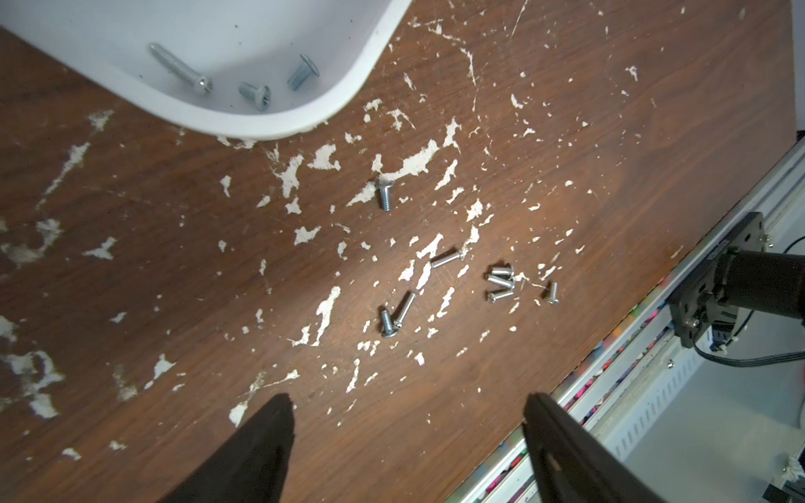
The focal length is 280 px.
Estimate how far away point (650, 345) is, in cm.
31.0
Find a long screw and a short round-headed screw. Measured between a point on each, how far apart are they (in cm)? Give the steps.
Long screw: pixel (401, 313), depth ≈ 18.0 cm
Short round-headed screw: pixel (258, 95), depth ≈ 13.5 cm
Gap across the image ≈ 12.7 cm
Depth gap = 18.0 - 13.5 = 4.5 cm
Total distance = sqrt(gap across the image^2 + depth gap^2) = sqrt(12.7^2 + 4.5^2) = 13.5 cm
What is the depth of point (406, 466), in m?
0.198
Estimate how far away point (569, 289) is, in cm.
24.6
